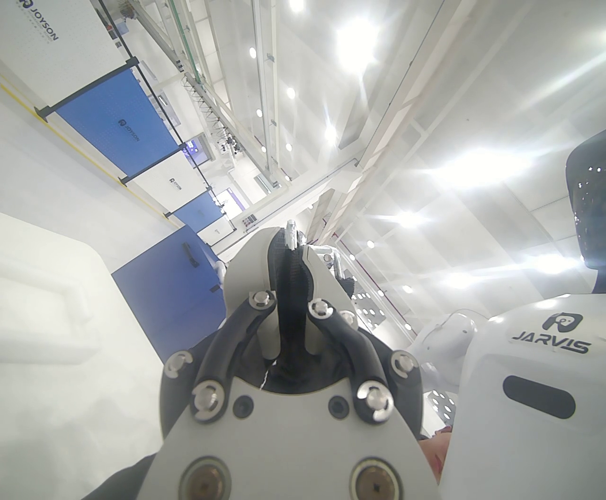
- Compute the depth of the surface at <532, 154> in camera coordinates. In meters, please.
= 2.314
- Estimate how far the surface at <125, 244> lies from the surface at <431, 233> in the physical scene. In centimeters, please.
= 536.1
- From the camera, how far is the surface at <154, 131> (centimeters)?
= 276.6
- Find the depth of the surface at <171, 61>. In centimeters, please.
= 565.5
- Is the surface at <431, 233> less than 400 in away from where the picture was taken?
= Yes.
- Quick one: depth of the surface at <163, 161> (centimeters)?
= 318.2
